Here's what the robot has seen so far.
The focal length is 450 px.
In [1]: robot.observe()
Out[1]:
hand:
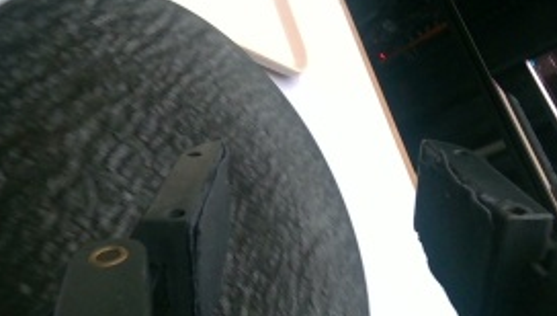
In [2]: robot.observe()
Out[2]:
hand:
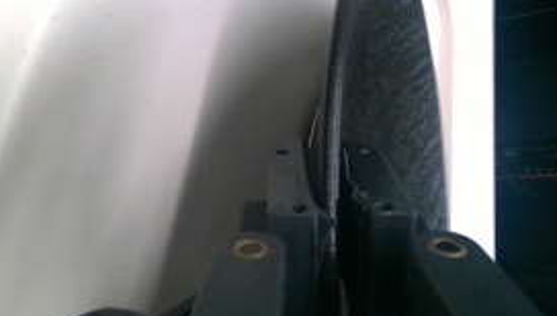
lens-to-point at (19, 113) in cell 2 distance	9.0 centimetres
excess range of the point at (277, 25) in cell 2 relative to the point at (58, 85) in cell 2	6.5 centimetres
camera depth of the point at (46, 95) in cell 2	9.4 centimetres
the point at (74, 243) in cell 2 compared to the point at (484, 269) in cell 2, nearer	The point at (484, 269) in cell 2
